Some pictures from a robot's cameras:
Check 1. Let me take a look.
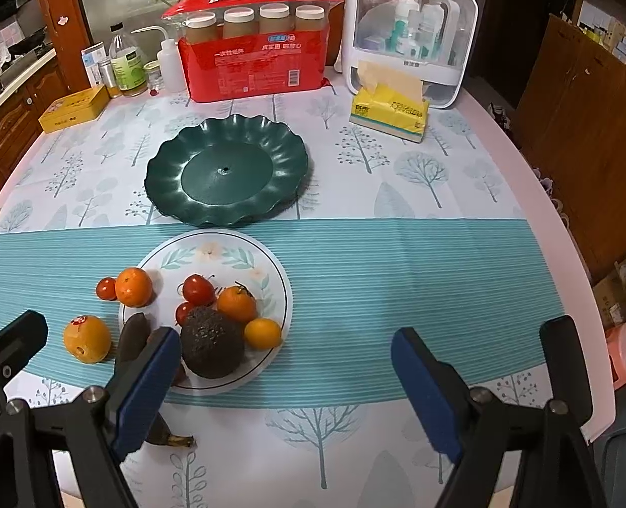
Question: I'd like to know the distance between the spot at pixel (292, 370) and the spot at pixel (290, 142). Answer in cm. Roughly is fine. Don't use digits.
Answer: thirty-three centimetres

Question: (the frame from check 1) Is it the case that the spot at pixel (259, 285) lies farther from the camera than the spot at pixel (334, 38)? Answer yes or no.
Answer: no

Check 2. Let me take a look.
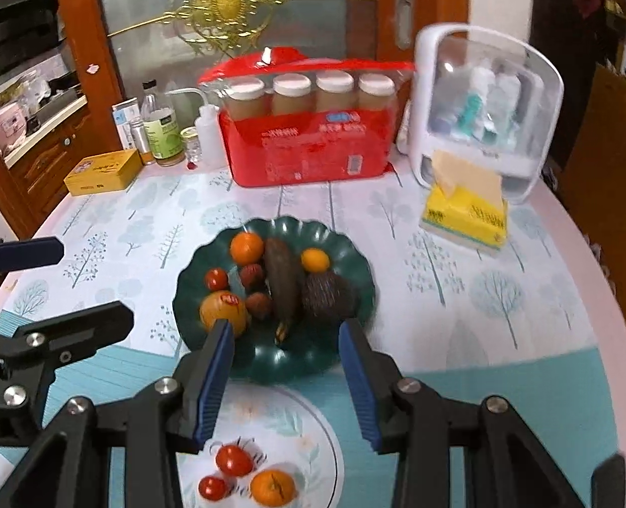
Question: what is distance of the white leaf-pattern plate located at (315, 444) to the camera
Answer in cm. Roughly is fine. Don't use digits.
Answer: twenty-six centimetres

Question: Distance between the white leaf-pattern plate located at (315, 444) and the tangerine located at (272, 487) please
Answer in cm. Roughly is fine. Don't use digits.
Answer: seven centimetres

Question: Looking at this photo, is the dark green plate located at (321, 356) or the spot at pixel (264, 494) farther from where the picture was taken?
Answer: the dark green plate located at (321, 356)

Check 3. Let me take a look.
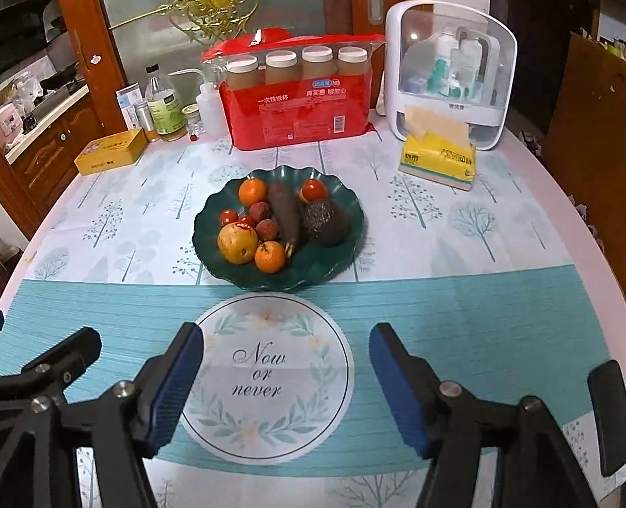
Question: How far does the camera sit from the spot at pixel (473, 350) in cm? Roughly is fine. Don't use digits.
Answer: thirty-one centimetres

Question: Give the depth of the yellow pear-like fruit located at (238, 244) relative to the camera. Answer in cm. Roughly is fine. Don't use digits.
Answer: thirty-seven centimetres

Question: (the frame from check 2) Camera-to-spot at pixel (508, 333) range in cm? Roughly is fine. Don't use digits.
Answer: thirty-three centimetres

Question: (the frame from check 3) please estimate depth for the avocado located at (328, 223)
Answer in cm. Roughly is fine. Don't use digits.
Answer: thirty-eight centimetres

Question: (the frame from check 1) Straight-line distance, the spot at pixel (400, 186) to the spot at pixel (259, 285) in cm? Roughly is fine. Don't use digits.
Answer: twenty-five centimetres

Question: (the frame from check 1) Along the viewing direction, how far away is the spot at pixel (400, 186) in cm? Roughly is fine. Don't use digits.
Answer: forty-four centimetres

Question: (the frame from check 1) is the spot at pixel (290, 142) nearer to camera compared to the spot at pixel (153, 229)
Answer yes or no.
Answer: no

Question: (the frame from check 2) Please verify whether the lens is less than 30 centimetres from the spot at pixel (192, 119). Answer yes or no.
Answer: no

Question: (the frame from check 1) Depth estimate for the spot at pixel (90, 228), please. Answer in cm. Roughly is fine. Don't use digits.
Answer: thirty-seven centimetres

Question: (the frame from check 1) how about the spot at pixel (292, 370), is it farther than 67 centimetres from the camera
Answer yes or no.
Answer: no

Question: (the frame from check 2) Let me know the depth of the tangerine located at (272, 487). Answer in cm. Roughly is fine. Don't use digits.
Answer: twenty centimetres

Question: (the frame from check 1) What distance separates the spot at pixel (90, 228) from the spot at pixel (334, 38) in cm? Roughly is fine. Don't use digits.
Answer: sixty-seven centimetres

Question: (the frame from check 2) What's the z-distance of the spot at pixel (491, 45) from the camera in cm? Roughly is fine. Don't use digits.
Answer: thirty-seven centimetres

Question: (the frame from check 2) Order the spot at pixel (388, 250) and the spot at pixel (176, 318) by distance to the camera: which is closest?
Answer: the spot at pixel (176, 318)

